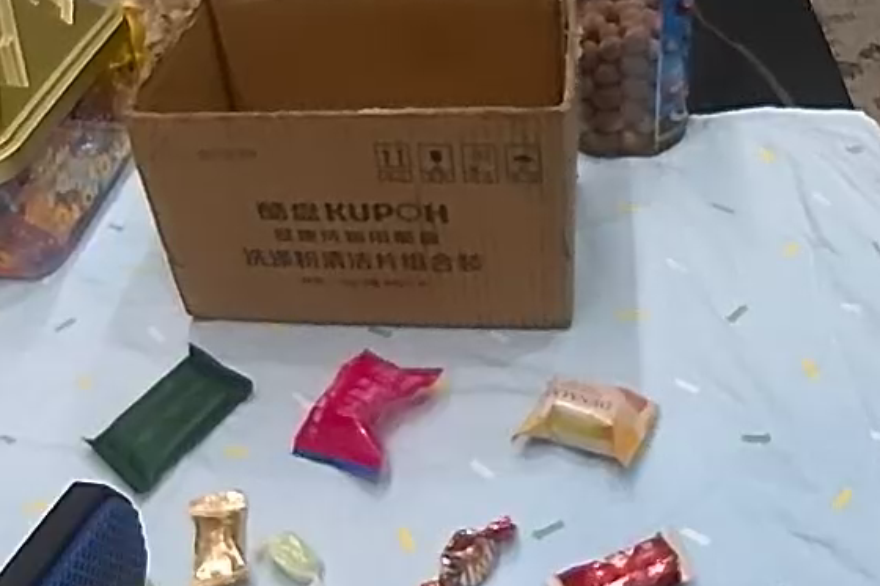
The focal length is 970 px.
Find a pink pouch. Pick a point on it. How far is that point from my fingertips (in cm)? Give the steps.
Where the fingertips would meet: pixel (547, 469), depth ~ 12.9 cm
Pink pouch: pixel (365, 410), depth ~ 47.2 cm
Ahead = object depth - fingertip depth = 47.2 - 12.9 = 34.3 cm
Right of the fingertips ~ -8.8 cm
Down from the fingertips ~ 6.8 cm
Distance = sqrt(ahead**2 + right**2 + down**2) = sqrt(34.3**2 + (-8.8)**2 + 6.8**2) = 36.1 cm
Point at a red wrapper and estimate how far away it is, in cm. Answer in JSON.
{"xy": [621, 583], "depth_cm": 40.1}
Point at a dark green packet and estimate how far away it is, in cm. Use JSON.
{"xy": [176, 418], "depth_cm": 48.6}
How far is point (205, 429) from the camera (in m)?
0.488
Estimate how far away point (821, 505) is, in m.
0.441
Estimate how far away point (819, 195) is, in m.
0.628
